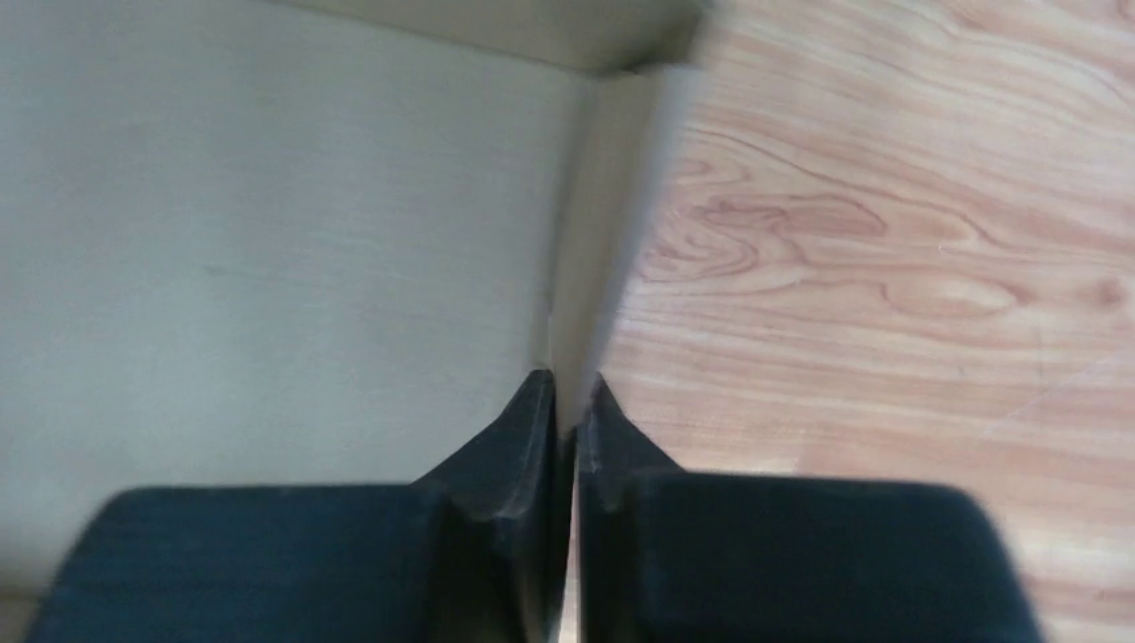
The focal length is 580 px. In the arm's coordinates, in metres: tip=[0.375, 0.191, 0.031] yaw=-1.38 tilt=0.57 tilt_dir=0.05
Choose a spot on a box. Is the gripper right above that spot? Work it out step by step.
Box: at (328, 200)
Going straight down, the gripper lands at: (536, 364)
Error right in the picture ≈ -0.051 m
Error up in the picture ≈ 0.048 m
Picture right, in the arm's axes = (cos(yaw), sin(yaw)) = (cos(-1.38), sin(-1.38)) = (0.190, -0.982)
Picture up, in the arm's axes = (-sin(yaw), cos(yaw)) = (0.982, 0.190)
Move = error right × picture right + error up × picture up = -0.051 × (0.190, -0.982) + 0.048 × (0.982, 0.190) = (0.037, 0.059) m
New position = tip + move = (0.375, 0.191) + (0.037, 0.059) = (0.412, 0.250) m
Distance to move = √(0.037² + 0.059²) = 0.070 m
Lined up (within 0.02 m)? 0.070 ≥ 0.02, so no
